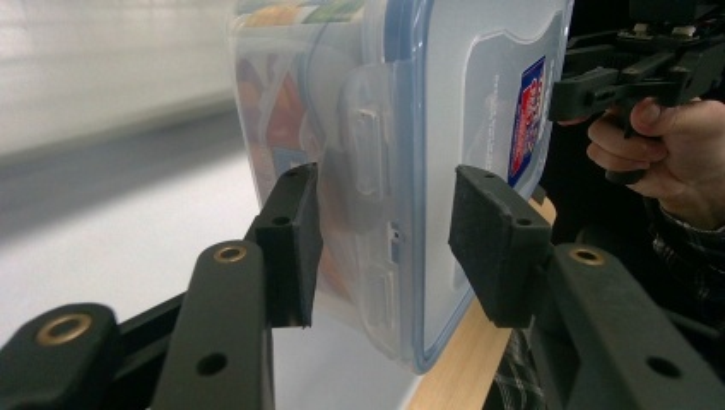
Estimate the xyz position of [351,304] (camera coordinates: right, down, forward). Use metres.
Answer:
(-0.005, 0.042, 0.155)

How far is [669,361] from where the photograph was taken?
4.8 centimetres

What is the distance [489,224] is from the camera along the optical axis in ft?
0.291

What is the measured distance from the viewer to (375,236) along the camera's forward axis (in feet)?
0.406

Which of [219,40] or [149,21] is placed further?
[219,40]

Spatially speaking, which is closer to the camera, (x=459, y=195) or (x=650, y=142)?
(x=459, y=195)

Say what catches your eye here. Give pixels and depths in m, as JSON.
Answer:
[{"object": "container", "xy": [479, 86], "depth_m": 0.152}]

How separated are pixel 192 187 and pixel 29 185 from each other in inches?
3.26

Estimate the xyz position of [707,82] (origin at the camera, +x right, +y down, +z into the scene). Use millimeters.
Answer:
(205, -73, 219)

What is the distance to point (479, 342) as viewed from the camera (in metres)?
0.293

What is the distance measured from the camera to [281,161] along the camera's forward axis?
148 millimetres

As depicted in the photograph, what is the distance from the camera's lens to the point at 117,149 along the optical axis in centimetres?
23.9

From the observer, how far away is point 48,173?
0.687 feet

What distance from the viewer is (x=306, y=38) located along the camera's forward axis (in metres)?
0.112

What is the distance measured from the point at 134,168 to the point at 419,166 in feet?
0.691

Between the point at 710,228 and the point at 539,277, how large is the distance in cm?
31.8

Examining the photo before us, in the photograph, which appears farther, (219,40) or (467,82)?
(219,40)
